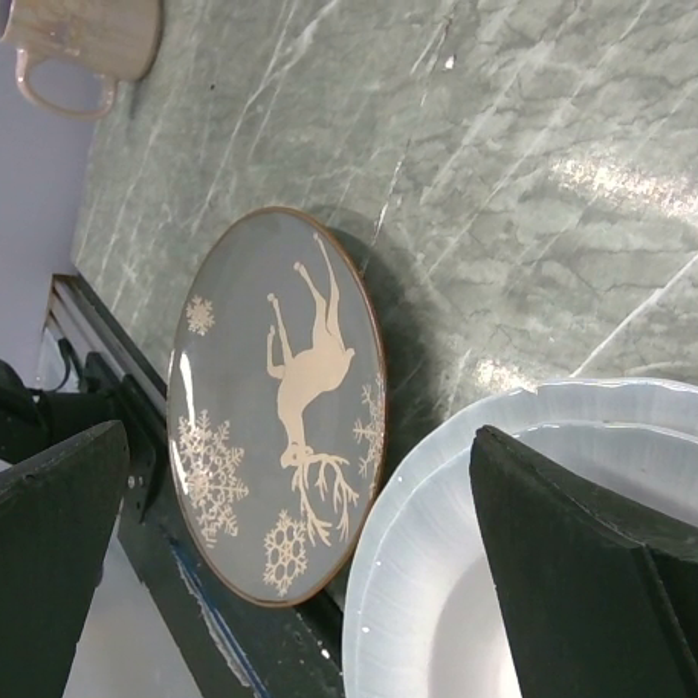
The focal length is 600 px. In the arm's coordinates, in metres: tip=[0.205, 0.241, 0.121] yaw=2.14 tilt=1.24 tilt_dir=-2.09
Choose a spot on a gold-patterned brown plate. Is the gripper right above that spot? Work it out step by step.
Gold-patterned brown plate: pixel (278, 365)
Where the gripper would land: (552, 436)
Offset right in the image ~ -0.160 m
Offset up in the image ~ 0.039 m
Image right, in the arm's axes = (cos(yaw), sin(yaw)) = (cos(2.14), sin(2.14)) = (-0.539, 0.842)
Image up, in the arm's axes = (-sin(yaw), cos(yaw)) = (-0.842, -0.539)
Move = offset right * image right + offset up * image up = -0.160 * (-0.539, 0.842) + 0.039 * (-0.842, -0.539) = (0.053, -0.156) m
Target = tip + move = (0.205, 0.241) + (0.053, -0.156) = (0.258, 0.085) m
Length of the move = sqrt(0.053**2 + (-0.156)**2) = 0.165 m
Lined up (within 0.02 m)? 0.165 >= 0.02, so no
